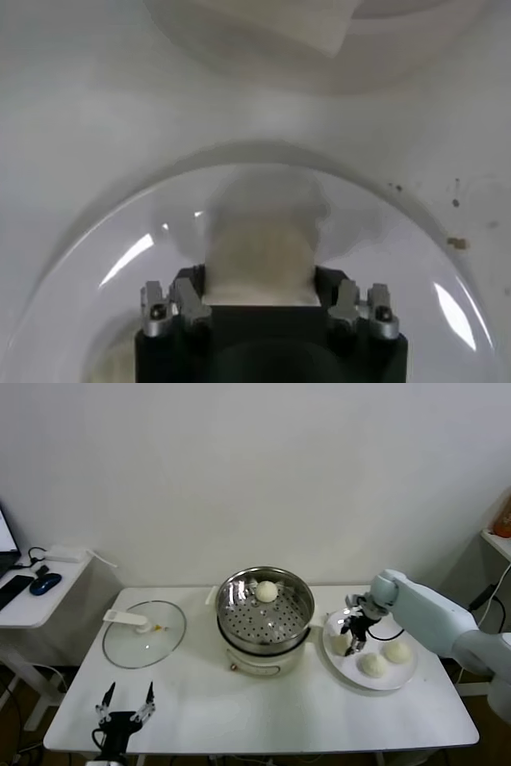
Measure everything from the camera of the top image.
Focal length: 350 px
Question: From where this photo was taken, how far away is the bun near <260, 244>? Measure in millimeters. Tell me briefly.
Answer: The z-distance from the camera to the bun near <260, 244> is 229 millimeters.

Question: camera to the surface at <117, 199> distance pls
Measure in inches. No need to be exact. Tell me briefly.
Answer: Relative to the camera, the surface at <117, 199> sits at a depth of 10 inches.

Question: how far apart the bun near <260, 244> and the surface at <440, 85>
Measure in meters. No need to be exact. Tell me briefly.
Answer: Straight-line distance, the bun near <260, 244> to the surface at <440, 85>: 0.19 meters.

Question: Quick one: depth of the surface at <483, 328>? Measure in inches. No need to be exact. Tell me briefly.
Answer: The camera is separated from the surface at <483, 328> by 9 inches.

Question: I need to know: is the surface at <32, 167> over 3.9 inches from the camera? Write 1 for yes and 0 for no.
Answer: 1

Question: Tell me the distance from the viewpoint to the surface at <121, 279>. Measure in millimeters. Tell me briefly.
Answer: The distance from the camera to the surface at <121, 279> is 226 millimeters.

